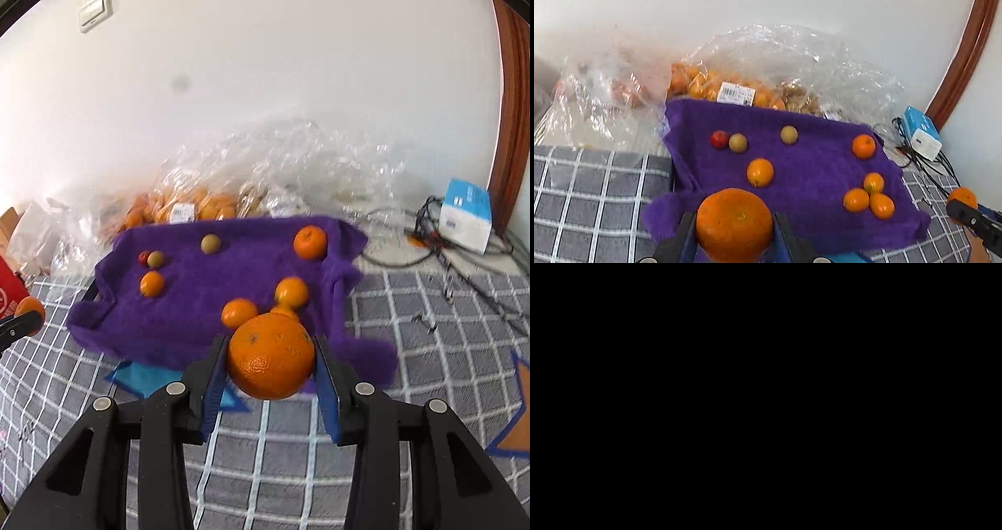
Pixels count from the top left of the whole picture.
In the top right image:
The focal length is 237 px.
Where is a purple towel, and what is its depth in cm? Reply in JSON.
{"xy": [815, 169], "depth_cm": 32.0}
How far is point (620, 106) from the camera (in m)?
0.283
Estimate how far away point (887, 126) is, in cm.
45.7
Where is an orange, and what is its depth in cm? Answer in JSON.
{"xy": [734, 227], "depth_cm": 10.1}
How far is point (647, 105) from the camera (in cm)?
29.8
